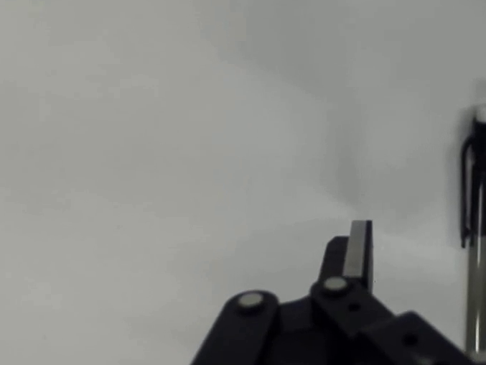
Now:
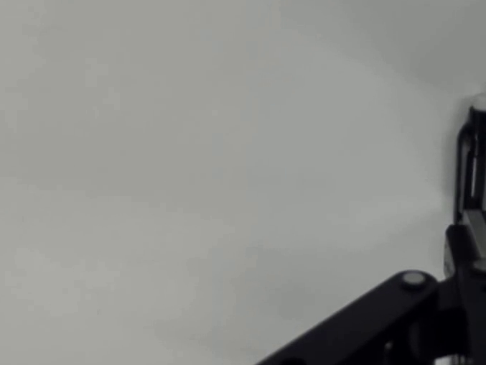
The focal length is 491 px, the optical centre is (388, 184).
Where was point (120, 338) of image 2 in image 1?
[69, 363]
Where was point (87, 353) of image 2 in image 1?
out of view
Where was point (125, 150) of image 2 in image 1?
[65, 173]
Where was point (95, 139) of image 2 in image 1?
[33, 161]
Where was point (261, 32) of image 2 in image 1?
[203, 52]
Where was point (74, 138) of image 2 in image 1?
[10, 160]
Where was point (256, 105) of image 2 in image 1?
[201, 127]
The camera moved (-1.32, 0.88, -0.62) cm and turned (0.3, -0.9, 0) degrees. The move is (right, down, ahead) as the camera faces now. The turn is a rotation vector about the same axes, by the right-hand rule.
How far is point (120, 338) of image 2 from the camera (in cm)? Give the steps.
Match in image 1: (69, 363)
Lens distortion: small
Corrected for the turn = (69, 363) rotated by (-0.3, 0.9, 0) degrees = (79, 364)
Parallax in x = 79 - 120 = -41 px
Pixels from centre = 79 - 388 = -309 px
Depth = (focal length · move right - pixels from centre · move ahead) / parallax = (491 · (-1.32) - (-309) · (-0.62)) / (-41) = (-648.12 - 191.58) / (-41) = -839.7 / (-41) = 20.5 cm
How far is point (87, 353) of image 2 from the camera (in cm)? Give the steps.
Match in image 1: out of view, so can't triangulate
Depth by eye ≈ 21.1 cm
